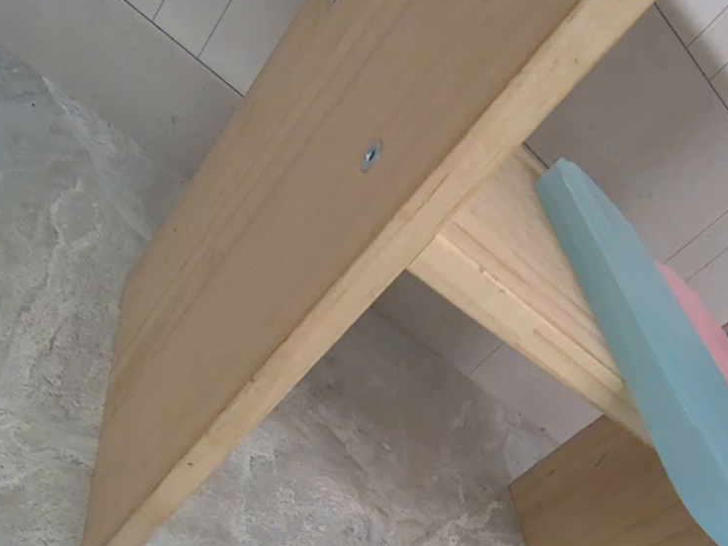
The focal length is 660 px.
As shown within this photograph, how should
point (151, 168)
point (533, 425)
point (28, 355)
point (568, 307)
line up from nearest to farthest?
point (568, 307), point (28, 355), point (151, 168), point (533, 425)

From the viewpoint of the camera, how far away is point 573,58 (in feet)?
0.557

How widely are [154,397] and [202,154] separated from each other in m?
0.309

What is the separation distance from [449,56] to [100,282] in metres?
0.272

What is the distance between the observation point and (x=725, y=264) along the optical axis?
666 mm

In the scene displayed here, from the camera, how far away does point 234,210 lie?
306 mm

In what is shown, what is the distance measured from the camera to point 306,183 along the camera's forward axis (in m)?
0.251

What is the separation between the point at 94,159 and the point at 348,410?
0.233 metres

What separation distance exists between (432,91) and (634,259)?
0.166m

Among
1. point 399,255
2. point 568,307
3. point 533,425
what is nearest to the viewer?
point 399,255

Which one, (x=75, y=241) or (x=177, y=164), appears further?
(x=177, y=164)

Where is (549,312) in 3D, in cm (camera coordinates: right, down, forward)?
(6.4, 1.4, 22.8)

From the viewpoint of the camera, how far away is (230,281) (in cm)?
27.3

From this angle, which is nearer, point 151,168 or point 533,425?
point 151,168

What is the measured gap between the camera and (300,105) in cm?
29.4

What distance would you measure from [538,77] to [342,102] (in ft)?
0.322

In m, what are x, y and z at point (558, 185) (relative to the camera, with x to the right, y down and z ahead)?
(0.093, -0.036, 0.327)

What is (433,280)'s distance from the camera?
0.205 m

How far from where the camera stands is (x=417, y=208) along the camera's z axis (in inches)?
7.39

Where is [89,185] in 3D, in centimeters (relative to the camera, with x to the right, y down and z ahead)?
(-17.6, -4.8, 45.5)

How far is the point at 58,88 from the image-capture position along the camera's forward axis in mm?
508

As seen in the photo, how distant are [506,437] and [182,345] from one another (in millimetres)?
420

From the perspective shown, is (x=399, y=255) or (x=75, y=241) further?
(x=75, y=241)
